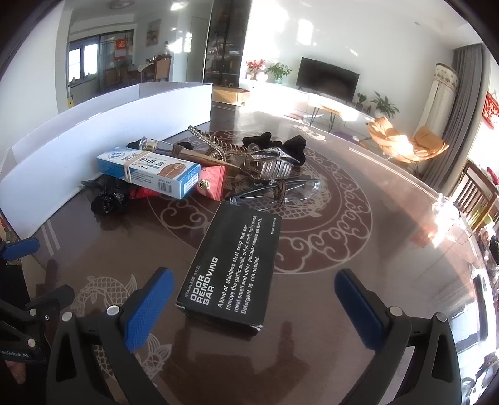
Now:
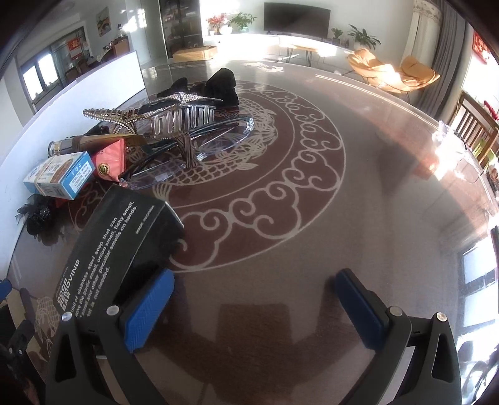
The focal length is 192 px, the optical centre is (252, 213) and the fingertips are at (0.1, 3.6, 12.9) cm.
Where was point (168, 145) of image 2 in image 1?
[271, 186]
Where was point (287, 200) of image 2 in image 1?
[341, 240]
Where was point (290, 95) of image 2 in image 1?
[334, 165]
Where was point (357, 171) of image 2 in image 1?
[379, 228]
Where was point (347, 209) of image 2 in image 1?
[374, 251]
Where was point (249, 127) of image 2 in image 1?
[316, 187]
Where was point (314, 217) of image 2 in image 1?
[356, 252]
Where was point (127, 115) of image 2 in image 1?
[226, 147]
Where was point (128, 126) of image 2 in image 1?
[223, 156]
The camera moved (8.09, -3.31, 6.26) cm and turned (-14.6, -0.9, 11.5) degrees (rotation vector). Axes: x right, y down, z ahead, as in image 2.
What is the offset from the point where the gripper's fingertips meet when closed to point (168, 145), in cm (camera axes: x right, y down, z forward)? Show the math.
In image 1: (271, 186)
Lens distortion: too large to triangulate
Depth: about 14.6 cm
Right of the camera: about -7.2 cm
Down from the camera: about -5.8 cm
Offset = (right, down, depth) - fingertips = (-7.2, -5.8, 14.6) - (0.1, 3.6, 12.9) = (-7.3, -9.4, 1.7) cm
If I closed now, would that point be between the fingertips? no
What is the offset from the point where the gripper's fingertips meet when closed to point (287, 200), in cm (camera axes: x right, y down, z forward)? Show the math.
In image 1: (341, 240)
Lens distortion: too large to triangulate
Depth: about 14.3 cm
Right of the camera = (x - centre x) * depth / focal length = (287 - 252) * 14.3 / 192 = 2.6 cm
Down from the camera = (y - centre y) * depth / focal length = (200 - 213) * 14.3 / 192 = -1.0 cm
Offset = (right, down, depth) - fingertips = (2.6, -1.0, 14.3) - (0.1, 3.6, 12.9) = (2.5, -4.6, 1.4) cm
If I closed now, would that point be between the fingertips? no
